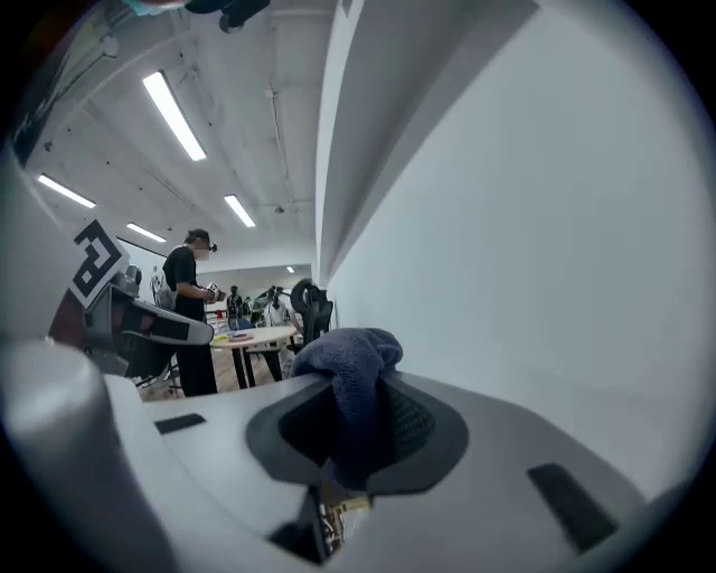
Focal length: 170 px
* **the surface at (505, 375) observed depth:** 0.18 metres.
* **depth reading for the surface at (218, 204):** 2.82 metres.
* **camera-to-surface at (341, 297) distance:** 1.66 metres.
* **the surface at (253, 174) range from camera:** 2.29 metres.
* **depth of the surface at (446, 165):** 0.24 metres.
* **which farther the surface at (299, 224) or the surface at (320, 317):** The surface at (299, 224).
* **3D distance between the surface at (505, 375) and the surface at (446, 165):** 0.35 metres.
